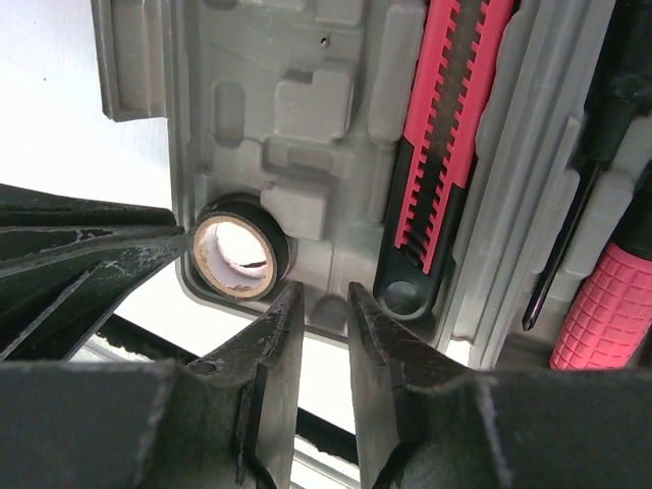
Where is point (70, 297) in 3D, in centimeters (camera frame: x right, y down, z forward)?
(-8.4, 1.7, 12.8)

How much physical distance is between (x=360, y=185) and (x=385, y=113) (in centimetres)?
3.1

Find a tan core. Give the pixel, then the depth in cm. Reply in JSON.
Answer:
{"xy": [273, 232], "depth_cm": 16.0}

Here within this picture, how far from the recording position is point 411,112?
12.9 cm

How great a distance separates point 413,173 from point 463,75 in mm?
33

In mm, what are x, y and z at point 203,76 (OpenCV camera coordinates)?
(-49, -65, 154)

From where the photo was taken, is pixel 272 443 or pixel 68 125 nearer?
pixel 272 443

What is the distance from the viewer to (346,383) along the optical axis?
0.20 meters

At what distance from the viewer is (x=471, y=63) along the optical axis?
118mm

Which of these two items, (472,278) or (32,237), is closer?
(32,237)

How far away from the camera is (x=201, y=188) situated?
0.17 meters

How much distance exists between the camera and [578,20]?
0.10m

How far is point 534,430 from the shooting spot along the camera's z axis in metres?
0.03

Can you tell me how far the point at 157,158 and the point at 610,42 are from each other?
0.582 ft

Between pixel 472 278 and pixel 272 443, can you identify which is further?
pixel 472 278

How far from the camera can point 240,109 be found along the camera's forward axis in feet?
0.51

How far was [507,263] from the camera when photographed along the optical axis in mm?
131
